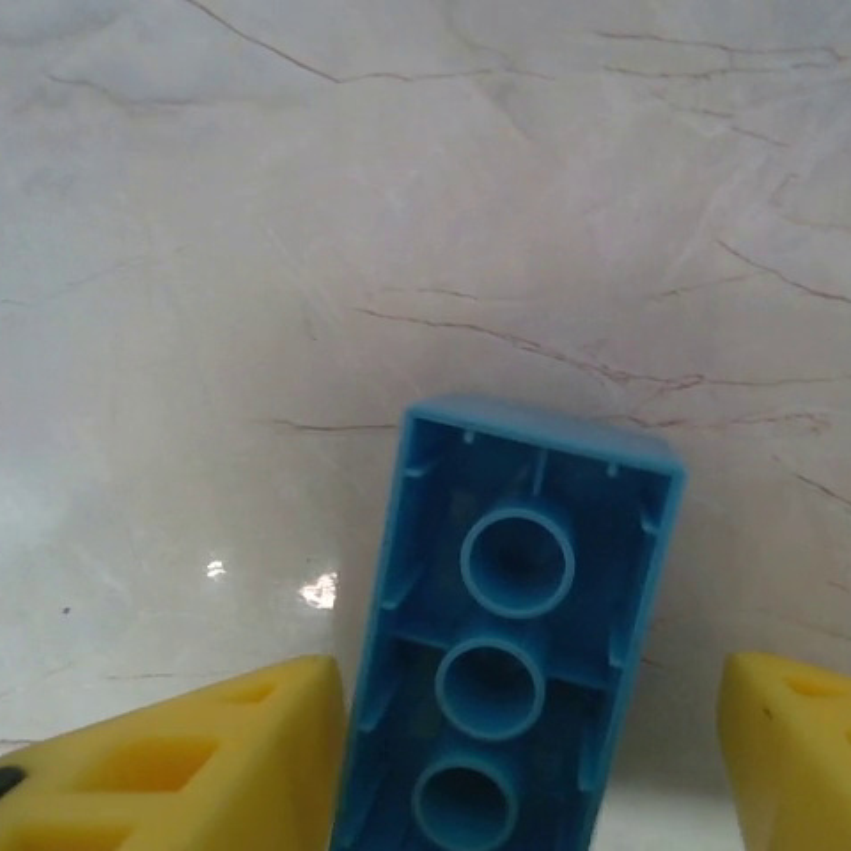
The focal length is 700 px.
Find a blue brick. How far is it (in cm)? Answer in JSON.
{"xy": [497, 726], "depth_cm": 8.3}
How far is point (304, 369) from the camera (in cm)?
10.3
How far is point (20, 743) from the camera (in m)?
0.118
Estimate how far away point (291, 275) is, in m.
0.101
